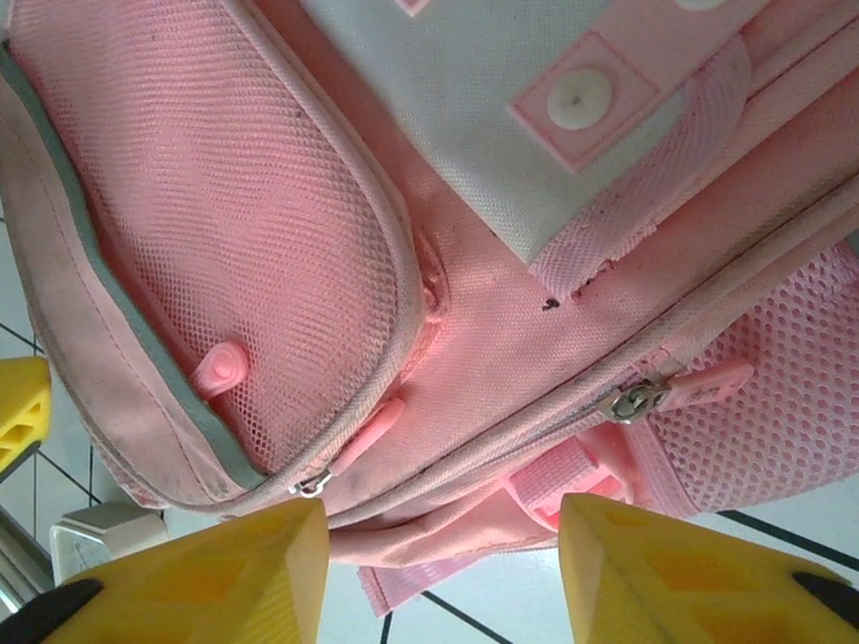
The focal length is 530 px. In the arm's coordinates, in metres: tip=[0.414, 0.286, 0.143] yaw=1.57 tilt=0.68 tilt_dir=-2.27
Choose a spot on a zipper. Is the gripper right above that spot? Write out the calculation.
Zipper: pixel (638, 399)
Going straight down, the gripper lands at: (553, 444)
Gap right in the picture: about 0.022 m
Gap up in the picture: about 0.014 m
Picture right, in the arm's axes = (cos(yaw), sin(yaw)) = (cos(1.57), sin(1.57)) = (0.001, 1.000)
Picture up, in the arm's axes = (-sin(yaw), cos(yaw)) = (-1.000, 0.001)
Move = gap right * picture right + gap up * picture up = 0.022 * (0.001, 1.000) + 0.014 * (-1.000, 0.001) = (-0.014, 0.022) m
New position = tip + move = (0.414, 0.286) + (-0.014, 0.022) = (0.400, 0.308) m
Length of the move = sqrt((-0.014)^2 + 0.022^2) = 0.026 m
Lined up (within 0.02 m)? 0.026 >= 0.02, so no
